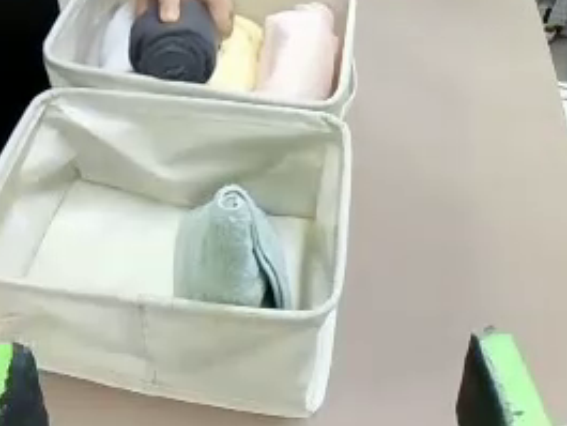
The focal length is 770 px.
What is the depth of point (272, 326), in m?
0.51
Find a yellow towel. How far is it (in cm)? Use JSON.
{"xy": [238, 58], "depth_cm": 79.4}
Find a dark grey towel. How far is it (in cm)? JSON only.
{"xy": [176, 52], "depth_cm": 71.5}
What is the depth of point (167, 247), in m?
0.70
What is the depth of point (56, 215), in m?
0.72
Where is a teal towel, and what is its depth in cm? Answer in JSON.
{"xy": [227, 257], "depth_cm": 51.2}
